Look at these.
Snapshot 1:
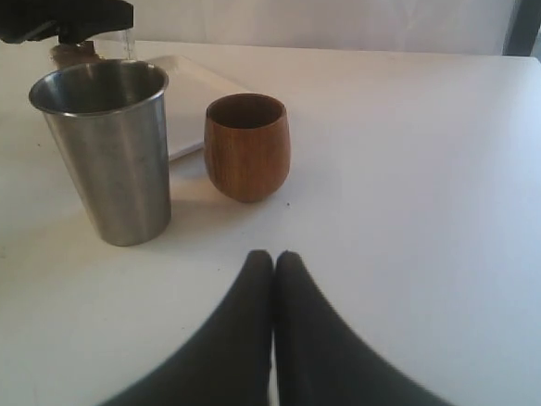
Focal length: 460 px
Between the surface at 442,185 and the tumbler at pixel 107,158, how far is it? ~286 millimetres
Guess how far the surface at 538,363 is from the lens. Somewhere near 276 millimetres.
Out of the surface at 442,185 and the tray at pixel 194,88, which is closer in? The surface at 442,185.
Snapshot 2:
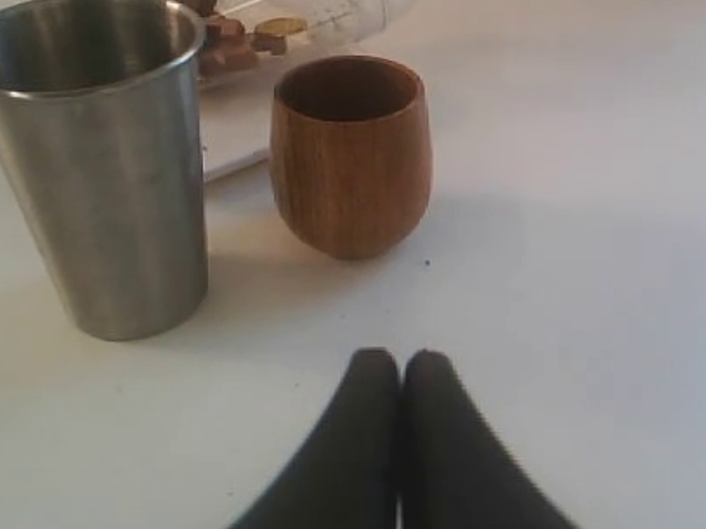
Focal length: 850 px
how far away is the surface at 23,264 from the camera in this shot 405 millimetres or so.
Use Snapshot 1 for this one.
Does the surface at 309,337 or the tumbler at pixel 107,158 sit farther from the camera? That would be the tumbler at pixel 107,158.
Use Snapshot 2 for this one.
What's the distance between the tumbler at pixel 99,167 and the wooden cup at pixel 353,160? I get 101 millimetres.
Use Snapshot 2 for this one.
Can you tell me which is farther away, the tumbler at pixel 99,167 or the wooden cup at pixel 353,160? I'd go with the wooden cup.
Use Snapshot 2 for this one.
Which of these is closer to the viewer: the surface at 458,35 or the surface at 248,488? The surface at 248,488 is in front.
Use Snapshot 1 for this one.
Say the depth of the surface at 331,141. Roughly 477 millimetres from the viewpoint.
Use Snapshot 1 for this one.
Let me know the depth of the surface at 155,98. That's 295 millimetres.
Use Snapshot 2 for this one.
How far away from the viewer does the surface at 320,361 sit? 347 millimetres, roughly.
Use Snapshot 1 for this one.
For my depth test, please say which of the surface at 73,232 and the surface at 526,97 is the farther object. the surface at 526,97
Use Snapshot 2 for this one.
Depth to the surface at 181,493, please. I'd estimate 302 millimetres.
